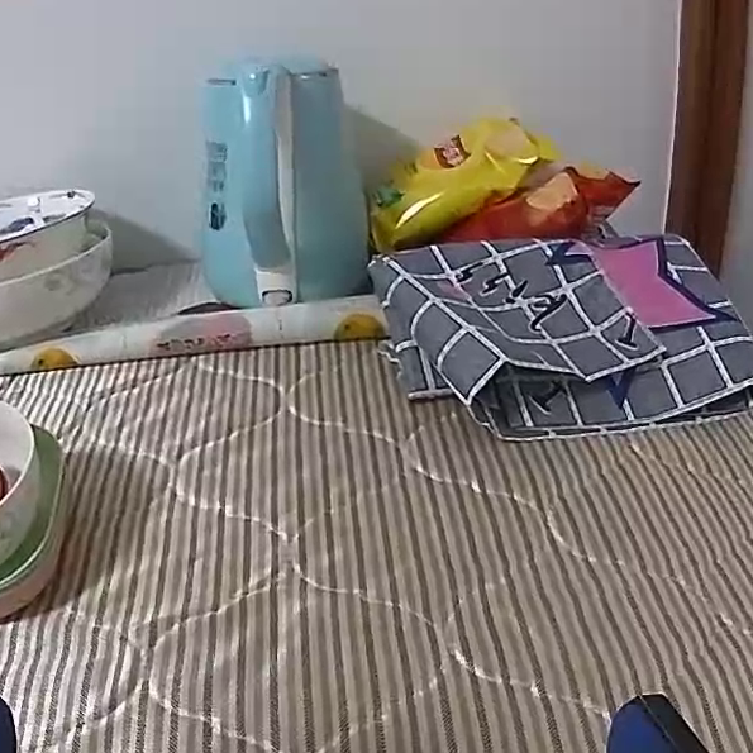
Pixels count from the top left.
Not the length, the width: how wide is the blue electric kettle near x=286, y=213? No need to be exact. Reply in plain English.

124 millimetres or so.

